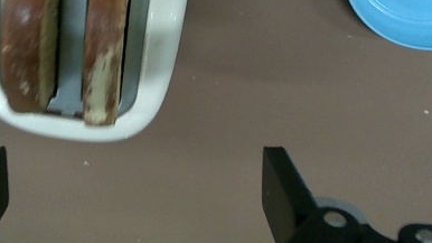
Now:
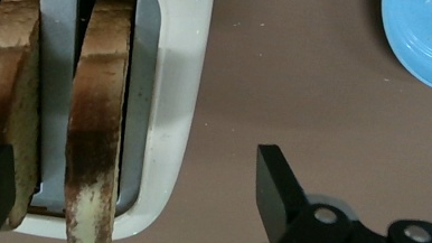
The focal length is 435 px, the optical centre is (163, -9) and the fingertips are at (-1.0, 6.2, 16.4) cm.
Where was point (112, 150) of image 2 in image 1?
[119, 30]
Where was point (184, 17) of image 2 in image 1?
out of view
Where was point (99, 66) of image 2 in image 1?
out of view
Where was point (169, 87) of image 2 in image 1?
out of view
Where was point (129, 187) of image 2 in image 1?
[128, 92]
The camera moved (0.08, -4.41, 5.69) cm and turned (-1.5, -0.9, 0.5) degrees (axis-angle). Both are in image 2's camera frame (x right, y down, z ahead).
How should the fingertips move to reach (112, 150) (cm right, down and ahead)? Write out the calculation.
In image 1: (119, 30)
Lens distortion: small
Without the rotation = (119, 30) rotated by (1.5, 0.9, -0.5) degrees = (126, 19)
Parallax in y = 19 - 150 = -131 px
Pixels from centre = 19 - (-9) = 28 px
Depth = (focal length * move down - pixels from centre * move ahead) / parallax = (435 * (-4.41) - 28 * 5.69) / (-131) = (-1918.35 - 159.32) / (-131) = -2077.67 / (-131) = 15.9 cm
Right of the camera = (x - centre x) * depth / focal length = (112 - 163) * 15.9 / 435 = -1.9 cm
Down from the camera = (y - centre y) * depth / focal length = (150 - (-9)) * 15.9 / 435 = 5.8 cm
Offset = (right, down, depth) - fingertips = (-1.9, 5.8, 15.9) - (-1.0, 6.2, 16.4) = (-0.9, -0.4, -0.5) cm
If I closed now, would that point be between the fingertips? yes
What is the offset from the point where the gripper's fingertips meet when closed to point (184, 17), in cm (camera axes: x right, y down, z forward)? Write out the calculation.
In image 1: out of view, so can't triangulate
Estimated depth ≈ 18.0 cm
Right of the camera = (x - centre x) * depth / focal length = (184 - 163) * 18.0 / 435 = 0.9 cm
Down from the camera = (y - centre y) * depth / focal length = (17 - (-9)) * 18.0 / 435 = 1.1 cm
Offset = (right, down, depth) - fingertips = (0.9, 1.1, 18.0) - (-1.0, 6.2, 16.4) = (1.9, -5.1, 1.6) cm
If I closed now, would that point be between the fingertips? no
